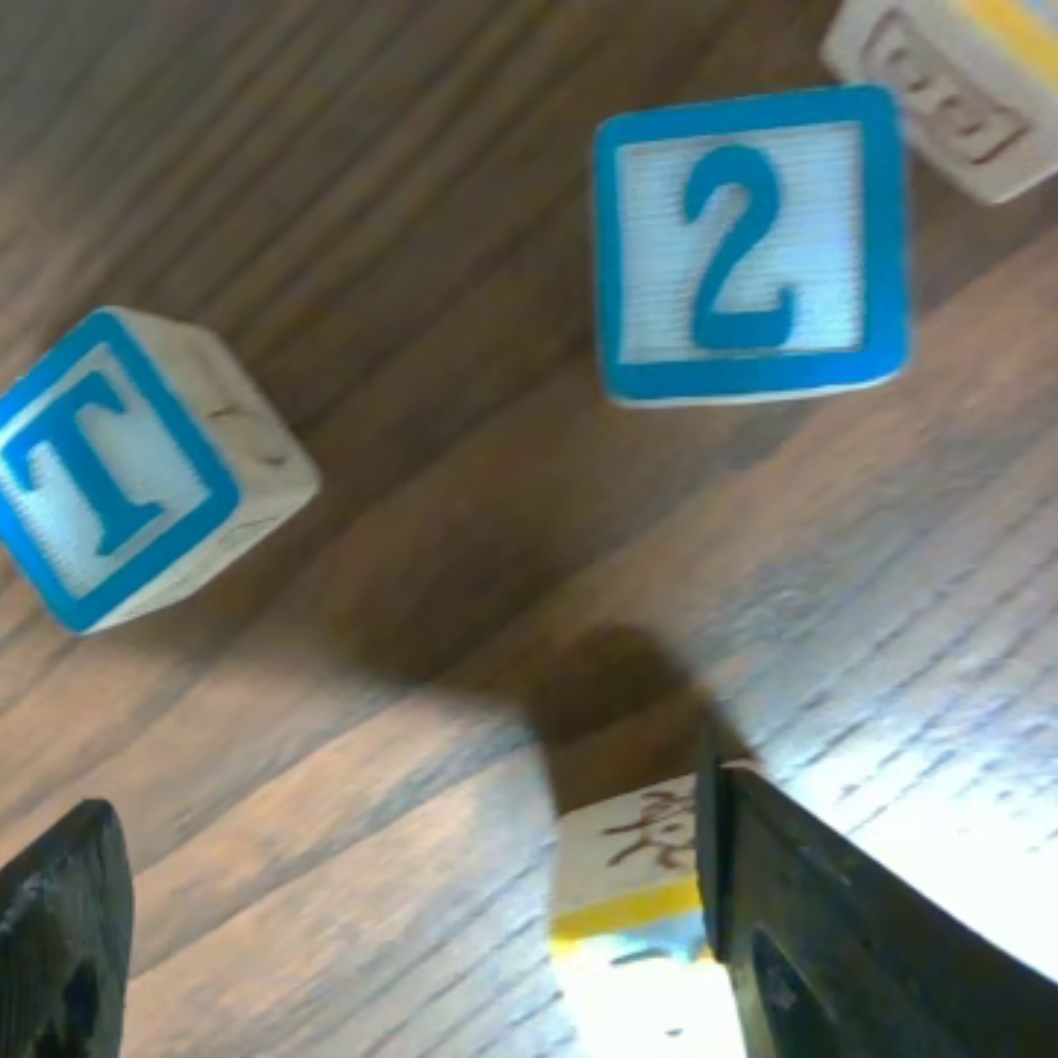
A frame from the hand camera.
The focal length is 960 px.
How wide is the patterned cube at (747, 186) where the fingers would close on it? A rough figure will do.

0.03 m

How far away from the viewer does the patterned cube at (747, 186) sit? A rough figure will do.

0.10 m

